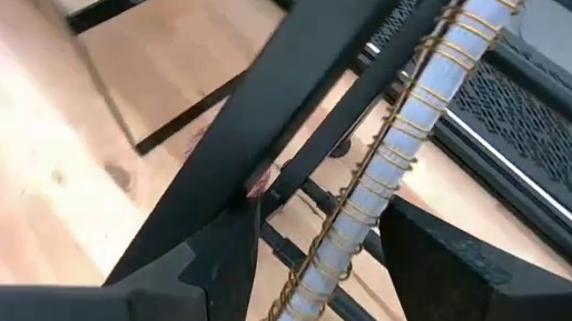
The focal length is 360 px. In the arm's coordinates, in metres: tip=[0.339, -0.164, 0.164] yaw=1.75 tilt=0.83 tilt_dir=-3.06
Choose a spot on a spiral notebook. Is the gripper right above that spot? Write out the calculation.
Spiral notebook: pixel (394, 157)
Going straight down, the gripper lands at: (274, 277)
Offset right in the picture ~ 0.011 m
Offset up in the picture ~ 0.002 m
Picture right, in the arm's axes = (cos(yaw), sin(yaw)) = (cos(1.75), sin(1.75)) = (-0.178, 0.984)
Picture up, in the arm's axes = (-sin(yaw), cos(yaw)) = (-0.984, -0.178)
Move = offset right * picture right + offset up * picture up = 0.011 * (-0.178, 0.984) + 0.002 * (-0.984, -0.178) = (-0.004, 0.010) m
Goal = tip + move = (0.339, -0.164) + (-0.004, 0.010) = (0.335, -0.154) m
Length of the move = sqrt((-0.004)**2 + 0.010**2) = 0.011 m
Lined up (within 0.02 m)? 0.011 < 0.02, so yes
